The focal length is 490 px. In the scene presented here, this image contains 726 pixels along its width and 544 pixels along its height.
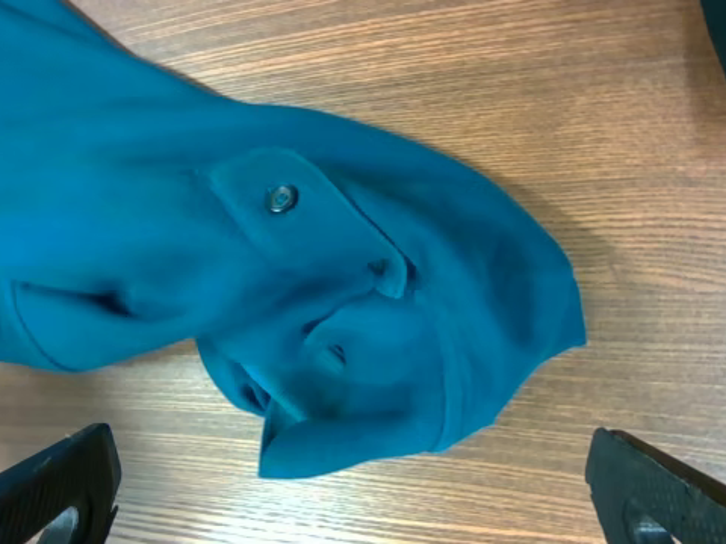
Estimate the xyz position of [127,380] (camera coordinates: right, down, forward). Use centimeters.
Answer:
(-14.8, 6.8, 30.6)

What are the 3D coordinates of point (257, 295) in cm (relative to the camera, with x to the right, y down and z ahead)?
(-4.0, 0.9, 18.7)

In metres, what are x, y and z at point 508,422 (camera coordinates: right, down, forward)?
(0.073, 0.075, 0.244)

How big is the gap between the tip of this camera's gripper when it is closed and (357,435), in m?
0.104

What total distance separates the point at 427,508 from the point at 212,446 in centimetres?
12.9

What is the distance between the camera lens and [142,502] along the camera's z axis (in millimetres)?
302

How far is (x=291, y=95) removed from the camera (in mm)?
278

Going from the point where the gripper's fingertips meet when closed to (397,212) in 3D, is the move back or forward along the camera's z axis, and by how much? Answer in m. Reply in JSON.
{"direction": "forward", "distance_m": 0.070}

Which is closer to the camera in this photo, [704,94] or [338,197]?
[338,197]

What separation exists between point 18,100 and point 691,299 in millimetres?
391

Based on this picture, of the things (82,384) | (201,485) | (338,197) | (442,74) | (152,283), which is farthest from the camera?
(82,384)

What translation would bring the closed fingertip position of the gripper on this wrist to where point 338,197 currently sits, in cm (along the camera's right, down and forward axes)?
(-0.8, -6.0, 7.2)

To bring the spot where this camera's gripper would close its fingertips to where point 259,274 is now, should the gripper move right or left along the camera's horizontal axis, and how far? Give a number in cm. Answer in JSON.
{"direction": "left", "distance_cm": 3.7}

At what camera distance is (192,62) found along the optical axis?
0.972ft

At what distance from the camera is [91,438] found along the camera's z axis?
85mm

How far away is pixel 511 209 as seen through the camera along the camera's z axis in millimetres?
203

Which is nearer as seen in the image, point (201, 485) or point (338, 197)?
point (338, 197)

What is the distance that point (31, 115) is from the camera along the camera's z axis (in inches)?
11.60

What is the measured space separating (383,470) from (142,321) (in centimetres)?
14.4

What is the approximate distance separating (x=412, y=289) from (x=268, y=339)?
7.2 centimetres

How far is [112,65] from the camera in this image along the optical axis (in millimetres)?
291

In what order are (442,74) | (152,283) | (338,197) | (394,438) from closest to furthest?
1. (338,197)
2. (394,438)
3. (152,283)
4. (442,74)

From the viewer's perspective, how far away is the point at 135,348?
23.3cm

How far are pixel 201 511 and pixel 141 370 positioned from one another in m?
0.092

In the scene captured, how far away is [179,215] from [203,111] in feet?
0.324

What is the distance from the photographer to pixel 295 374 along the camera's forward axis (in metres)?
0.233

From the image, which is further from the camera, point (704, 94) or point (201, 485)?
point (201, 485)
